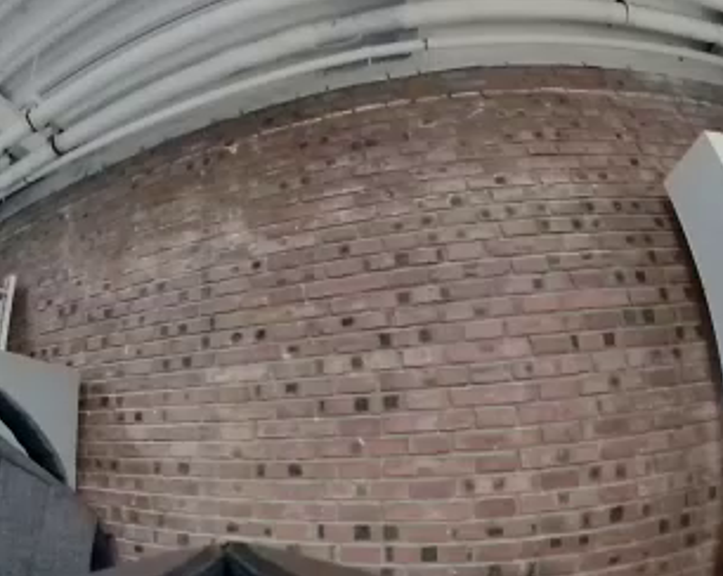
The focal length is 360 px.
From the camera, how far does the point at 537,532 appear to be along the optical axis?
32.82 inches

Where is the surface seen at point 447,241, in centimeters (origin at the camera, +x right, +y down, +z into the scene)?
(26.0, -14.0, 115.4)

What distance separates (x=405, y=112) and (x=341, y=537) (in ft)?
4.69

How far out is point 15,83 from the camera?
119.6cm

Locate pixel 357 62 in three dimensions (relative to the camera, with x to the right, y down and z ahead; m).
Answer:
(0.035, -0.899, 1.420)

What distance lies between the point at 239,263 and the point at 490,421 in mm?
900

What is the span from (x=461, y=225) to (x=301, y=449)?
827 mm

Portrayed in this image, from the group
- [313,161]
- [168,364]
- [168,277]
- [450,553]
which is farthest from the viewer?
[313,161]

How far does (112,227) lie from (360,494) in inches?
56.01

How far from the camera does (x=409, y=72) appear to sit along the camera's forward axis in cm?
145.7

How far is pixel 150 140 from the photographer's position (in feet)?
4.77

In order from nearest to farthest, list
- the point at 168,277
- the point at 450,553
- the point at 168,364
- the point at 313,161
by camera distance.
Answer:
the point at 450,553
the point at 168,364
the point at 168,277
the point at 313,161

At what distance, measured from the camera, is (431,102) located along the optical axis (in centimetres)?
138.2

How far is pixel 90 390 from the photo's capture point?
1020 millimetres

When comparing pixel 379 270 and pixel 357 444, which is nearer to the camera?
pixel 357 444

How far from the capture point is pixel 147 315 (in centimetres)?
112.4

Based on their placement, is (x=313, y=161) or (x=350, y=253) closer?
(x=350, y=253)

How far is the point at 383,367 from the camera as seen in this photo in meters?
1.02

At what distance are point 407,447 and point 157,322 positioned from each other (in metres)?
0.92

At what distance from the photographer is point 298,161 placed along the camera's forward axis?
1.32 metres

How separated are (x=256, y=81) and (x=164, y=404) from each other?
4.039 ft

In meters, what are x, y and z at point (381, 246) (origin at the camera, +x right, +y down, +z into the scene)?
(0.062, -0.126, 1.160)
